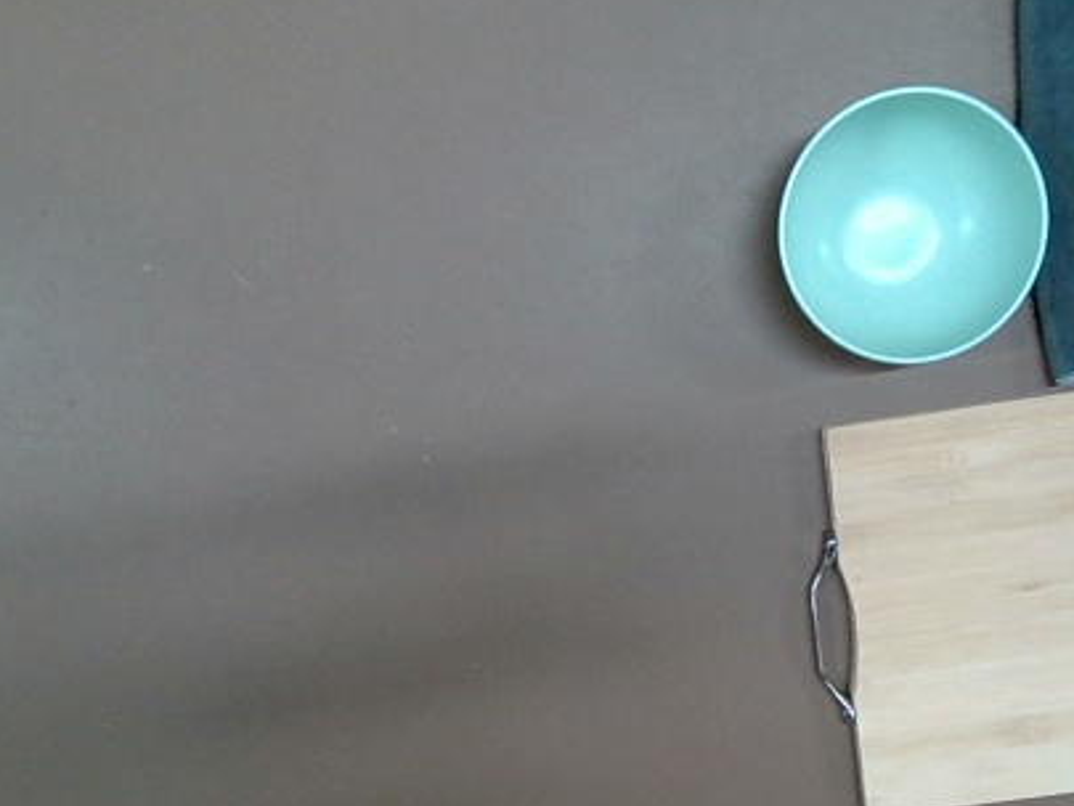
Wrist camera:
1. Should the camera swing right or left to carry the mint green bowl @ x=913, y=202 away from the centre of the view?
Left
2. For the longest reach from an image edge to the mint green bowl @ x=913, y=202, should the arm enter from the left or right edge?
Left
